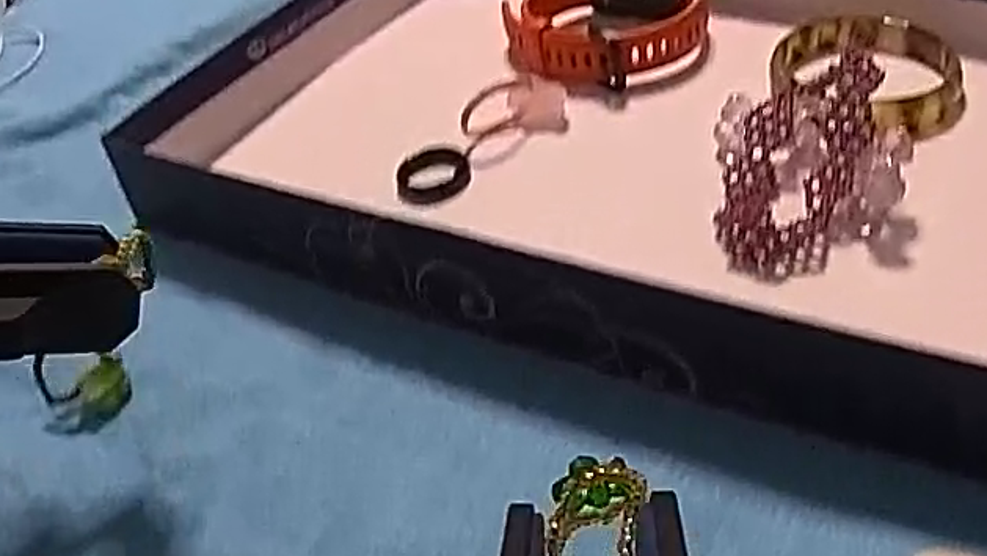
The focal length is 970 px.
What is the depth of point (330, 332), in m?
0.241
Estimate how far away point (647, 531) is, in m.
0.113
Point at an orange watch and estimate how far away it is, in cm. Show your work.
Pixel: (598, 41)
Edge pixels: (504, 21), (706, 21)
Span in the image = 706 - 504 = 202 px
Real span: about 6.8 cm
Distance from the camera = focal length * real span / span in the image = 970 * 6.8 / 202 = 32.7 cm
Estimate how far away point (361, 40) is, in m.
0.367
